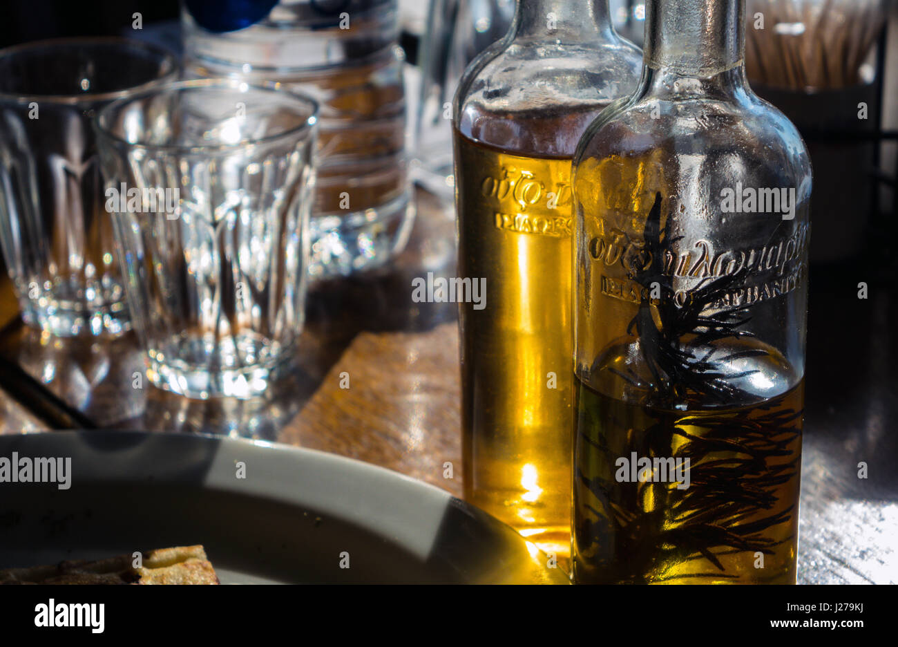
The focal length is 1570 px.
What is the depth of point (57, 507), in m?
0.401
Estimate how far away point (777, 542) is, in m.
0.342
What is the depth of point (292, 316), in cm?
49.9
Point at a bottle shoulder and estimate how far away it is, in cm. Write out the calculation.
Pixel: (698, 134)
Edge pixels: (588, 126), (804, 143)
Span in the image = √((804 − 588)² + (143 − 126)²) = 217 px
Actual span ≈ 4.6 cm
Distance = focal length × actual span ÷ span in the image = 1570 × 4.6 ÷ 217 = 33.3 cm
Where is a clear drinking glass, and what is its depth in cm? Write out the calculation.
Pixel: (212, 227)
Edge pixels: (204, 81), (223, 395)
Span in the image = √((223 − 204)² + (395 − 81)²) = 315 px
Actual span ≈ 9.7 cm
Distance = focal length × actual span ÷ span in the image = 1570 × 9.7 ÷ 315 = 48.3 cm
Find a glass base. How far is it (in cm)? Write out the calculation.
Pixel: (216, 367)
Edge pixels: (146, 370), (288, 363)
Span in the image = √((288 − 146)² + (370 − 363)²) = 142 px
Actual span ≈ 4.4 cm
Distance = focal length × actual span ÷ span in the image = 1570 × 4.4 ÷ 142 = 48.6 cm
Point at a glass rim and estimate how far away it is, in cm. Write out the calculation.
Pixel: (209, 84)
Edge pixels: (92, 120), (319, 106)
Span in the image = √((319 − 92)² + (120 − 106)²) = 227 px
Actual span ≈ 7.1 cm
Distance = focal length × actual span ÷ span in the image = 1570 × 7.1 ÷ 227 = 49.1 cm
